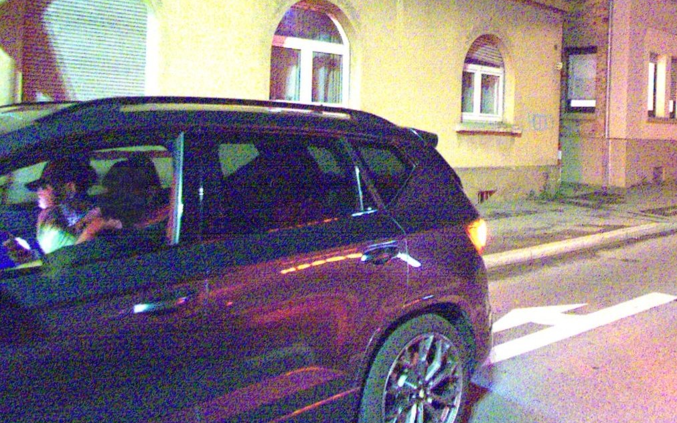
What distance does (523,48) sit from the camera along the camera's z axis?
479 inches

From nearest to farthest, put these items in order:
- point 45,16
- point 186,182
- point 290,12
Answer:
1. point 186,182
2. point 45,16
3. point 290,12

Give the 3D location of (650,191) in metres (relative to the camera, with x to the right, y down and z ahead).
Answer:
(6.84, -0.42, 14.32)

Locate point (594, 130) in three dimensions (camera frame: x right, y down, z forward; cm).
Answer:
(627, -190, 1587)

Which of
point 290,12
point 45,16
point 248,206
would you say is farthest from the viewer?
point 290,12

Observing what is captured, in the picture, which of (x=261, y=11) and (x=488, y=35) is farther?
(x=488, y=35)

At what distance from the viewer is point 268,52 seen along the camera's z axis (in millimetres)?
8376

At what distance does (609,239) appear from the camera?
8991 mm

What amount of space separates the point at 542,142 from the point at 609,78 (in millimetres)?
3958

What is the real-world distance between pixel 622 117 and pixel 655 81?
96.8 inches

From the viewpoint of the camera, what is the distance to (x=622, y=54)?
1519cm

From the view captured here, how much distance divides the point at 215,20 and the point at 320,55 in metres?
2.24

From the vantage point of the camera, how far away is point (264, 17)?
828 cm

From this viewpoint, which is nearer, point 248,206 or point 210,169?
point 210,169

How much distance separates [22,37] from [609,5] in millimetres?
13417

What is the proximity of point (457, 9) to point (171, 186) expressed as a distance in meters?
9.24

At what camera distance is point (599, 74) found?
15705 millimetres

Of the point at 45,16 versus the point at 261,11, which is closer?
the point at 45,16

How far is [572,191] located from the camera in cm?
1406

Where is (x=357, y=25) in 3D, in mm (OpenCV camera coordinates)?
(281, -2581, 9351)

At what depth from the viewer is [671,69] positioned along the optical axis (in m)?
16.6

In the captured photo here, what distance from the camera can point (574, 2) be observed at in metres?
16.0

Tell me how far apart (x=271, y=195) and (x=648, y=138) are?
14592mm
